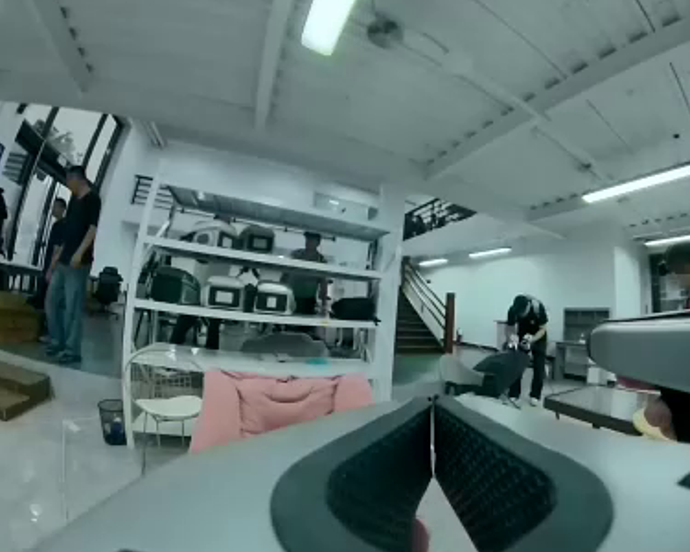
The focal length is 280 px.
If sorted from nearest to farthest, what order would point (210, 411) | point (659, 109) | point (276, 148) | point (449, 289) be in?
point (210, 411)
point (659, 109)
point (276, 148)
point (449, 289)

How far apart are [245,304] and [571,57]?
289.8 centimetres

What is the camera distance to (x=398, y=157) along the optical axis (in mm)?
3020

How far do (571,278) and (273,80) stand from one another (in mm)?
5056

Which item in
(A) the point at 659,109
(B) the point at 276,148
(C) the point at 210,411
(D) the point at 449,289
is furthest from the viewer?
(D) the point at 449,289

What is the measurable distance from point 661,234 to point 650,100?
363.7 cm

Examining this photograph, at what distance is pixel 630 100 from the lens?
1166mm

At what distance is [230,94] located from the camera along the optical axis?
7.778 ft

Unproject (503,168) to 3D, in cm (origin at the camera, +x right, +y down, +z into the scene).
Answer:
(179.1, -128.1, 274.9)

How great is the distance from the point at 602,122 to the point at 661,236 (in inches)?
143.38

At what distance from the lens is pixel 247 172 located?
3.908 metres

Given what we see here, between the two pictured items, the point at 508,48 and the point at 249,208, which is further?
the point at 249,208

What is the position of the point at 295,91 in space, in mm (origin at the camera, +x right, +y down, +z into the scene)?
(-515, -1582, 2230)

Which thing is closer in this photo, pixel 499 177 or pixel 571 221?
pixel 499 177

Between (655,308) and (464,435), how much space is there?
7156mm

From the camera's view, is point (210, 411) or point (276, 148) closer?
point (210, 411)

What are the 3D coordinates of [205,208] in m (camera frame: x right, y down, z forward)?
(-1.233, -0.556, 2.425)

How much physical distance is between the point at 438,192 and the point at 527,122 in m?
1.580

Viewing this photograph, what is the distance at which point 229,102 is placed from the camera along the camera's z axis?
2.485 meters

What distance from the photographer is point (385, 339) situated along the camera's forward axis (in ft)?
8.559

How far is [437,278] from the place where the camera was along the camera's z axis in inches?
236.53

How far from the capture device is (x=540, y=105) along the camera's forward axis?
1545mm

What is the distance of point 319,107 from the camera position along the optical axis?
2.410 m
